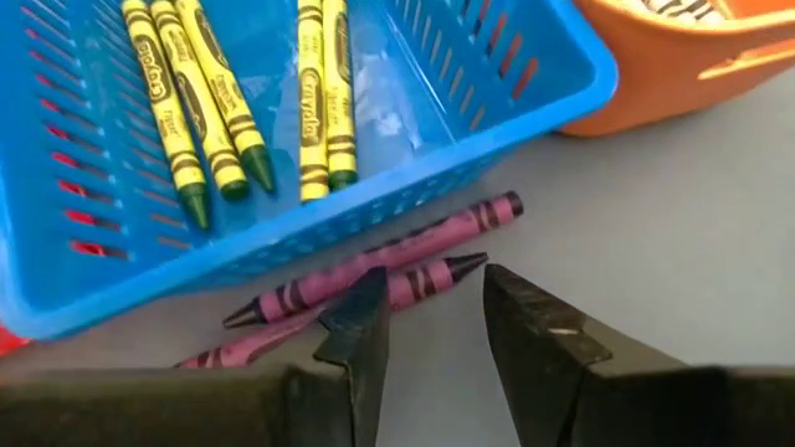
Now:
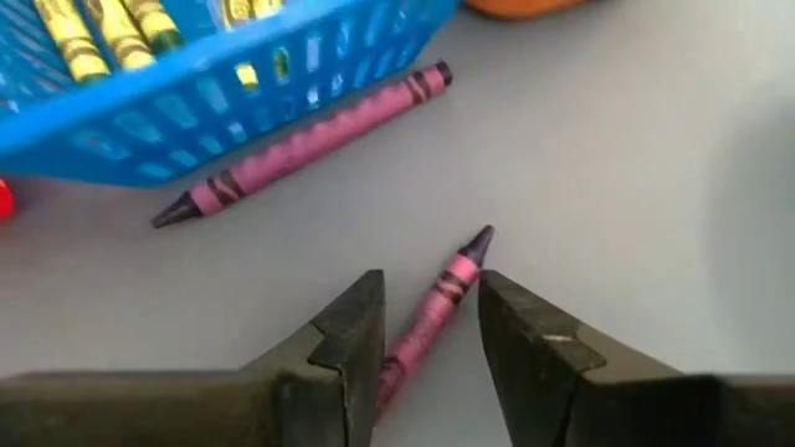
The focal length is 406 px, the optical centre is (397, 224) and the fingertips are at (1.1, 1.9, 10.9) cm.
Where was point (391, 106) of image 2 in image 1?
[457, 233]
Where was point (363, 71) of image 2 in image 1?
[425, 195]
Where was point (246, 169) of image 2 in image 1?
[312, 284]
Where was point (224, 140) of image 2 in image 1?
[291, 254]
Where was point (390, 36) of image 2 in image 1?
[452, 175]
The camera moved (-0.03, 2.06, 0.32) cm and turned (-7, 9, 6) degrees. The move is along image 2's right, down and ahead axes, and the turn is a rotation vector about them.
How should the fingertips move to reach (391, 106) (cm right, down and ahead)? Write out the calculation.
Match in image 1: (457, 233)
Lens distortion: small
Corrected for the turn = (457, 233) rotated by (7, -9, -6) degrees = (391, 180)
Parallax in y = 180 - 106 = 74 px
Pixels from centre = 180 - 224 = -44 px
Depth = (focal length * move down - pixels from centre * move ahead) / parallax = (406 * 2.06 - (-44) * 0.32) / 74 = (836.36 - (-14.08)) / 74 = 850.44 / 74 = 11.5 cm
Right of the camera = (x - centre x) * depth / focal length = (391 - 397) * 11.5 / 406 = -0.2 cm
Down from the camera = (y - centre y) * depth / focal length = (106 - 224) * 11.5 / 406 = -3.3 cm
Offset = (right, down, depth) - fingertips = (-0.2, -3.3, 11.5) - (1.1, 1.9, 10.9) = (-1.3, -5.2, 0.6) cm
If I closed now, would that point be between the fingertips? no
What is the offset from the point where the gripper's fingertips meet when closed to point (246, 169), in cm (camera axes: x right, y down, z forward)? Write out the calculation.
Match in image 1: (312, 284)
Lens distortion: small
Corrected for the turn = (312, 284) rotated by (7, -9, -6) degrees = (249, 248)
Parallax in y = 248 - 169 = 79 px
Pixels from centre = 248 - 224 = 24 px
Depth = (focal length * move down - pixels from centre * move ahead) / parallax = (406 * 2.06 - 24 * 0.32) / 79 = (836.36 - 7.68) / 79 = 828.68 / 79 = 10.5 cm
Right of the camera = (x - centre x) * depth / focal length = (246 - 397) * 10.5 / 406 = -3.9 cm
Down from the camera = (y - centre y) * depth / focal length = (169 - 224) * 10.5 / 406 = -1.4 cm
Offset = (right, down, depth) - fingertips = (-3.9, -1.4, 10.5) - (1.1, 1.9, 10.9) = (-5.0, -3.3, -0.4) cm
If I closed now, would that point be between the fingertips? no
